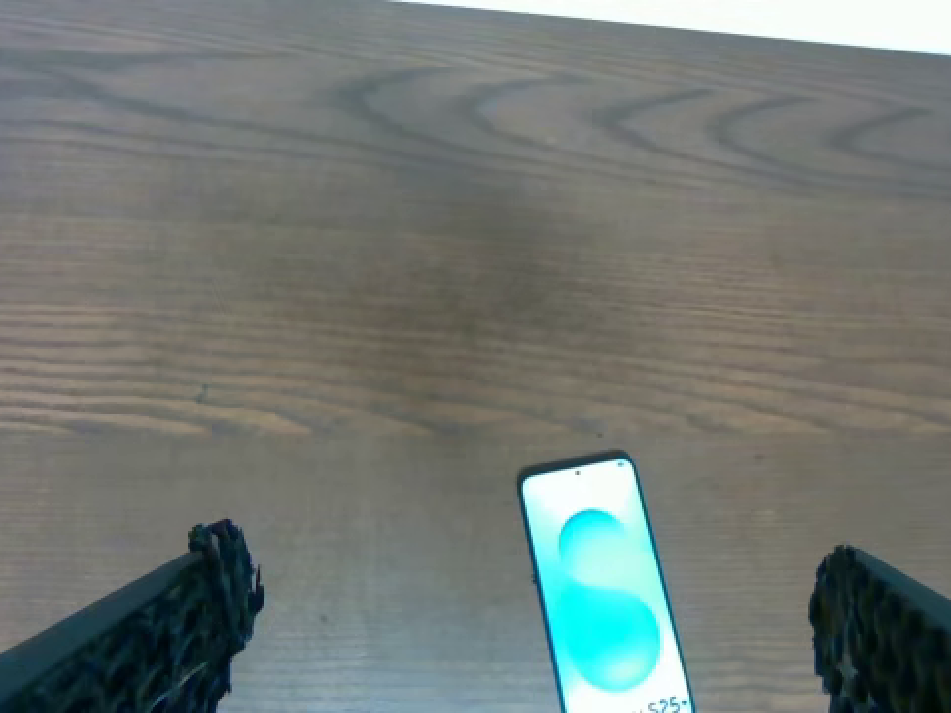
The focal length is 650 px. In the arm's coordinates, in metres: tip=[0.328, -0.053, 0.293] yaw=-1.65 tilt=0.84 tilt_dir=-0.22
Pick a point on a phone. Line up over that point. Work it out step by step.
Phone: at (593, 547)
Where the gripper would land: (448, 598)
Gap right in the image ≈ 0.085 m
Gap up in the image ≈ 0.030 m
Image right, in the arm's axes = (cos(yaw), sin(yaw)) = (cos(-1.65), sin(-1.65)) = (-0.079, -0.997)
Image up, in the arm's axes = (-sin(yaw), cos(yaw)) = (0.997, -0.079)
Move = gap right × image right + gap up × image up = 0.085 × (-0.079, -0.997) + 0.030 × (0.997, -0.079) = (0.023, -0.087) m
Target = tip + move = (0.328, -0.053) + (0.023, -0.087) = (0.351, -0.140) m
Length of the move = √(0.023² + (-0.087)²) = 0.090 m
Lined up already (within 0.02 m)? 0.090 ≥ 0.02, so no
